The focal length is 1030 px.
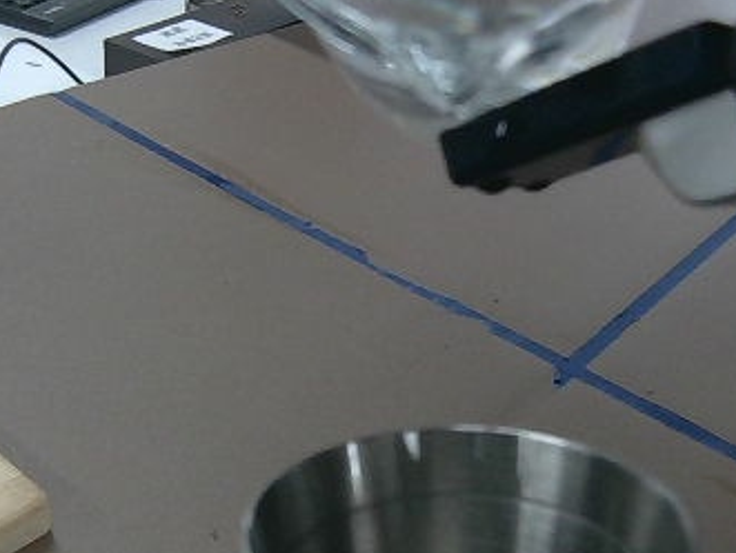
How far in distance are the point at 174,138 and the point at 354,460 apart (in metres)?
0.557

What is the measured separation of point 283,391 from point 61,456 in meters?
0.100

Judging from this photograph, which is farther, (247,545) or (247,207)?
(247,207)

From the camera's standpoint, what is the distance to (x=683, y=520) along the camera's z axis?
0.116 m

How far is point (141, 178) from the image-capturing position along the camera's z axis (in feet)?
2.007

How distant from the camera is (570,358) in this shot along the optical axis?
51.2 centimetres

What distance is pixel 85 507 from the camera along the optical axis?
0.389m

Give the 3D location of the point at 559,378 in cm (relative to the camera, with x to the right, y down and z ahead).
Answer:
(9.2, 4.9, 49.7)

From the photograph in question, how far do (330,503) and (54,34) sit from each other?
3.317ft

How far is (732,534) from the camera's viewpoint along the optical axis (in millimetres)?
420

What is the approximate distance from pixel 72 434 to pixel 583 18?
1.134ft

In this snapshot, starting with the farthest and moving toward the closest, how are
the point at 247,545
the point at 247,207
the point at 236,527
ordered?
the point at 247,207
the point at 236,527
the point at 247,545

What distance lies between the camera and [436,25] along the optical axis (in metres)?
0.124

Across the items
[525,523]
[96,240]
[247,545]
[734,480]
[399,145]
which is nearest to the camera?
[247,545]

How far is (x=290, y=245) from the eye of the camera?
0.570 meters

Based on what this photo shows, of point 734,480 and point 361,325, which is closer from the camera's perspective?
point 734,480

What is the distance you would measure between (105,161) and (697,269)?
1.169 ft

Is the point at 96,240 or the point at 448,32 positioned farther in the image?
the point at 96,240

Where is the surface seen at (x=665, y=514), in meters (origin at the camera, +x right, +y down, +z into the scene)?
(0.035, 0.028, 0.119)

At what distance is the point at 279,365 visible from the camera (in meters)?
0.478

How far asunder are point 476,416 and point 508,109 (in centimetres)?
34.5

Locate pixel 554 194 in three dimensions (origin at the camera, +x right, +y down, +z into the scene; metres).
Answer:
(0.120, -0.053, 0.664)

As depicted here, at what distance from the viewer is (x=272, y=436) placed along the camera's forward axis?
0.435m
